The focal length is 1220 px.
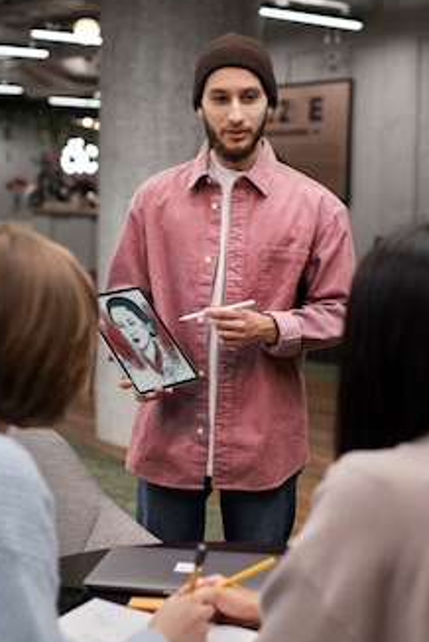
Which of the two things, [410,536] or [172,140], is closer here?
[410,536]

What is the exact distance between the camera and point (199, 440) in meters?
2.89

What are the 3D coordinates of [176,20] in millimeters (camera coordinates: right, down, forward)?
(-212, -1654, 6766)

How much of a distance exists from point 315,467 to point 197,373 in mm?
4113

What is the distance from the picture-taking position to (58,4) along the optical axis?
12.3 m

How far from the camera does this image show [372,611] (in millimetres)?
1403

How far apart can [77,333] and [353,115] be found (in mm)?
10406

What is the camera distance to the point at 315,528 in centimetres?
142

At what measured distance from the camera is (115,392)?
23.7 ft

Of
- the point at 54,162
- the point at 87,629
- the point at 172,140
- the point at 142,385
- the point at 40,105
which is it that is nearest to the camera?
the point at 87,629

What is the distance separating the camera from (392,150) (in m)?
11.3

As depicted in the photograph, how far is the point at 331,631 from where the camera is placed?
1.40 metres

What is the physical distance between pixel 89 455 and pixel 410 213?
5142mm

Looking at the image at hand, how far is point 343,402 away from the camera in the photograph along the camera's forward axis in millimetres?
1565

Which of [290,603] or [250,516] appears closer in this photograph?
[290,603]

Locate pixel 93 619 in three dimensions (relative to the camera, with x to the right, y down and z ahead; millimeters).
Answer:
(-188, 464, 1894)

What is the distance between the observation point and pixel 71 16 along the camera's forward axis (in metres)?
13.6

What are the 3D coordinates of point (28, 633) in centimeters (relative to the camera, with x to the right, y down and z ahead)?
(-21, 36, 140)

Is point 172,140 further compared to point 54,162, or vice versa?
point 54,162

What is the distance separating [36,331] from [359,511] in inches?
17.9

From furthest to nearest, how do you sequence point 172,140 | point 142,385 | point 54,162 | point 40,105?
point 40,105 → point 54,162 → point 172,140 → point 142,385

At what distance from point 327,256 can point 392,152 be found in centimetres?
860

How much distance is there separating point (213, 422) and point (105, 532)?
1.25 ft
